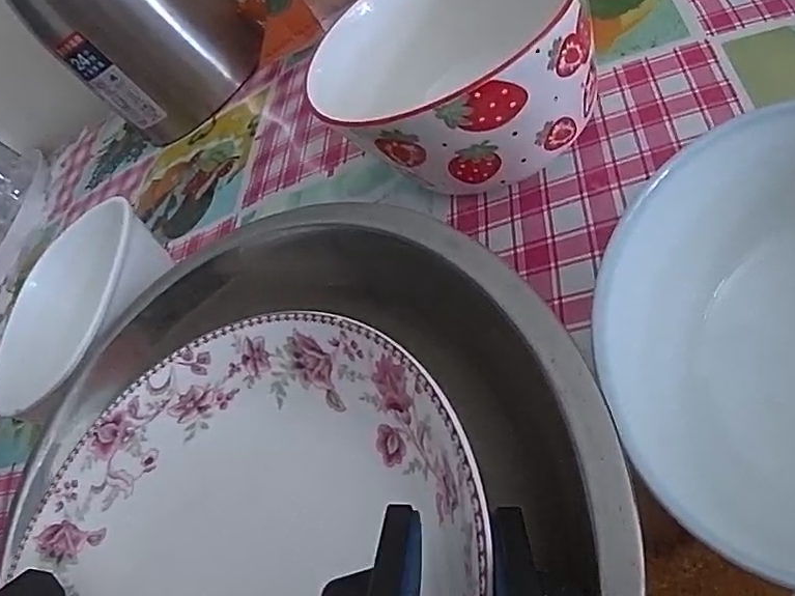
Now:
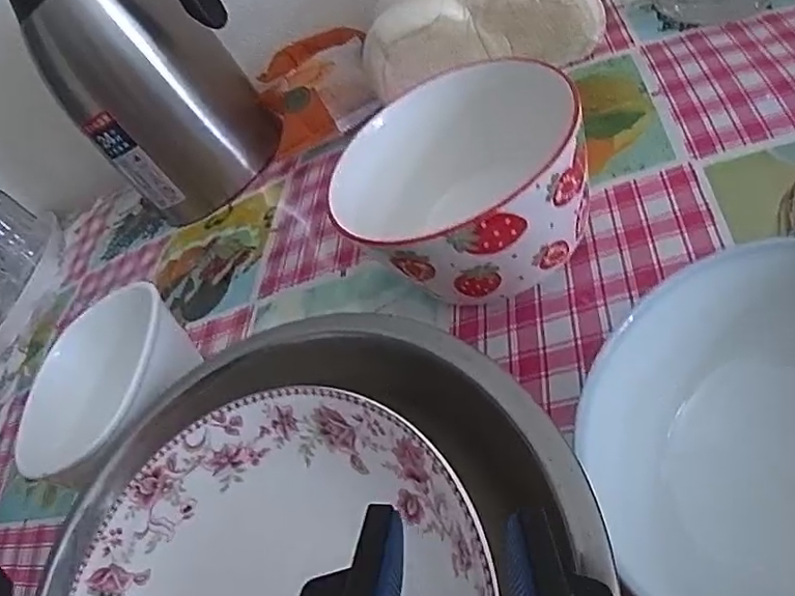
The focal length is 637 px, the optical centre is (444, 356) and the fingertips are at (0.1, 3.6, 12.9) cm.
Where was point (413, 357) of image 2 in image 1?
[401, 253]
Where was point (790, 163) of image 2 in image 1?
out of view
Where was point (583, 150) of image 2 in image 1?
[587, 21]
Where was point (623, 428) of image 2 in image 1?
[649, 313]
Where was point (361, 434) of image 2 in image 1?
[337, 362]
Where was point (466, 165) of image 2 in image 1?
[458, 42]
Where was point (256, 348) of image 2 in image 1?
[229, 249]
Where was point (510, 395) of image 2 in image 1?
[512, 294]
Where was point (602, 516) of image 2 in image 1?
[619, 428]
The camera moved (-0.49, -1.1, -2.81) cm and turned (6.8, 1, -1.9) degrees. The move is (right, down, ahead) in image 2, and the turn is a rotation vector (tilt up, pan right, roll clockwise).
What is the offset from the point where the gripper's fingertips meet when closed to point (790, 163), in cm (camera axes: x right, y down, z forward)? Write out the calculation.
In image 1: out of view, so can't triangulate
Estimated depth ≈ 24.3 cm
Right of the camera ≈ 15.3 cm
Down from the camera ≈ -8.5 cm
Offset = (right, down, depth) − fingertips = (15.3, -8.5, 24.3) − (0.1, 3.6, 12.9) = (15.2, -12.1, 11.4) cm
Would closing now pinch that exact spot? no
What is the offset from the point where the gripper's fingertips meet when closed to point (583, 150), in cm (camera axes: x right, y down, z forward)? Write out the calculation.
In image 1: (587, 21)
Lens distortion: too large to triangulate
Estimated depth ≈ 23.5 cm
Right of the camera ≈ 5.4 cm
Down from the camera ≈ -8.0 cm
Offset = (right, down, depth) − fingertips = (5.4, -8.0, 23.5) − (0.1, 3.6, 12.9) = (5.3, -11.6, 10.6) cm
Would closing now pinch that exact spot? no
